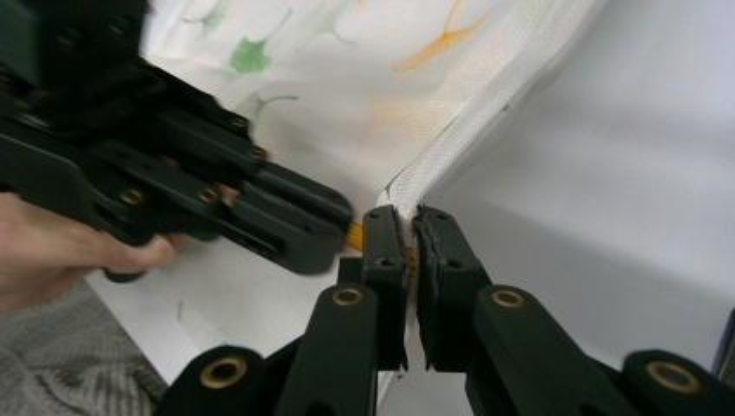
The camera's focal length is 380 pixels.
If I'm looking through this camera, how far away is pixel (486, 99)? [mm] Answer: 120 mm.
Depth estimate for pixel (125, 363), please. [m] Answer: 0.286 m.
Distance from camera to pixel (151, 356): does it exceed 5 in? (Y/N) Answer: Y.
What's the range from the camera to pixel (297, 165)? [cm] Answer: 21.6 cm.
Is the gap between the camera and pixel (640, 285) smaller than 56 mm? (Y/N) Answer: N.
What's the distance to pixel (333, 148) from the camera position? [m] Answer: 0.209 m.
